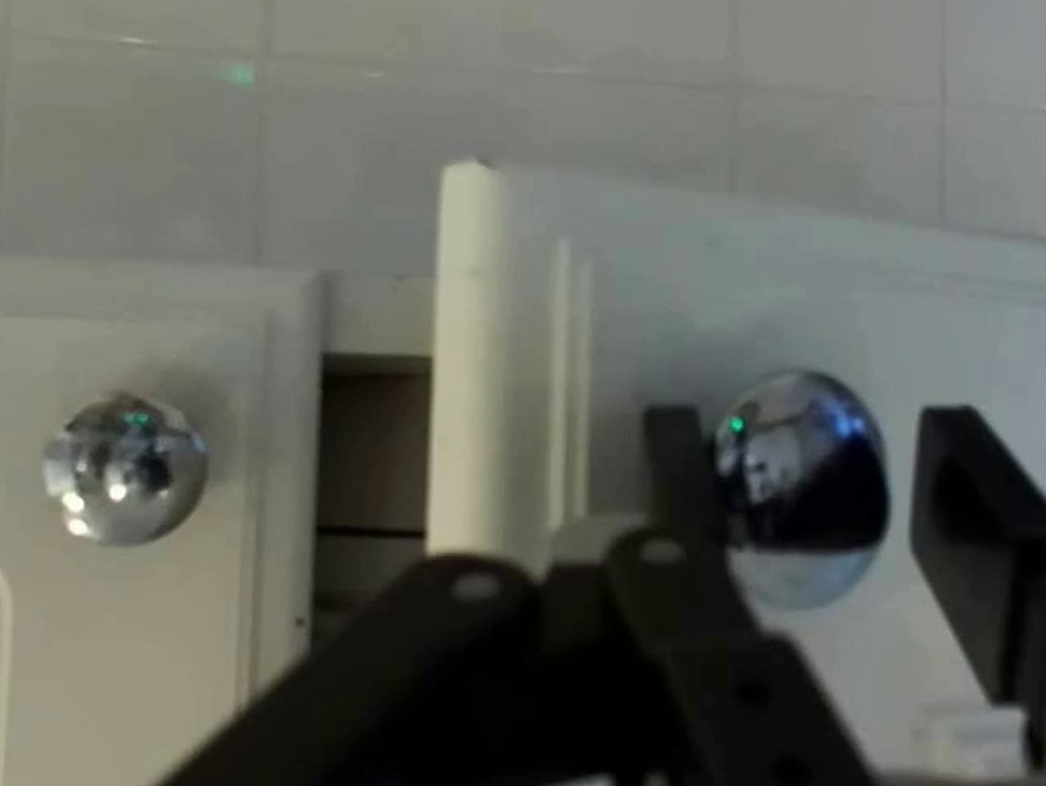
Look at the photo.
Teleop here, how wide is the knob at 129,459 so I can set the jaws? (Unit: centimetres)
I'd say 3 cm.
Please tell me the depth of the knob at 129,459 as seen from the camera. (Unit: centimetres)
That's 26 cm.
